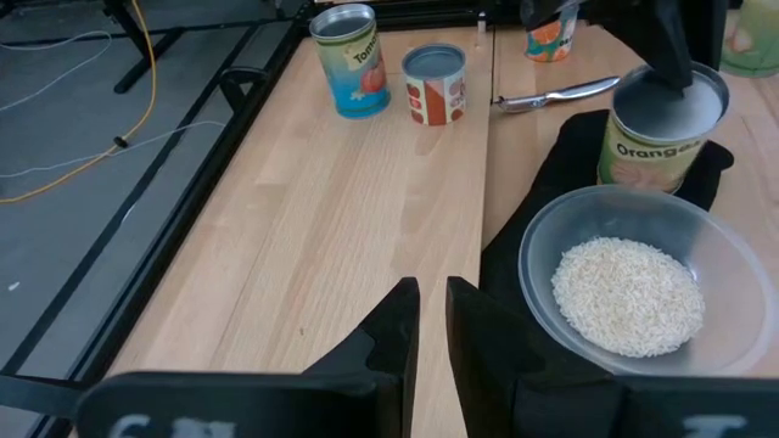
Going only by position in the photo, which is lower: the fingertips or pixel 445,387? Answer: pixel 445,387
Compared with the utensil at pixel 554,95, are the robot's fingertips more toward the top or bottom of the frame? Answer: bottom
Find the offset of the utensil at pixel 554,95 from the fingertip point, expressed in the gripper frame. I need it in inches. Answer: 7.2 right, 1.5 up, 15.9 forward
